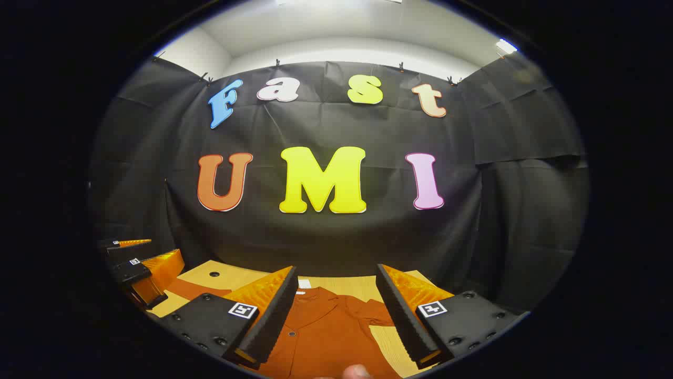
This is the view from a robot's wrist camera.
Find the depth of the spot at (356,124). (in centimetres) 70.9 centimetres
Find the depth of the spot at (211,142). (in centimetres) 62.7 centimetres
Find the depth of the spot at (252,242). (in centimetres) 65.7 centimetres
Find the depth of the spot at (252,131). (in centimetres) 66.4 centimetres
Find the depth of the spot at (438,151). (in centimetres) 73.7 centimetres
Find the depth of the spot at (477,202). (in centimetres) 73.6 centimetres
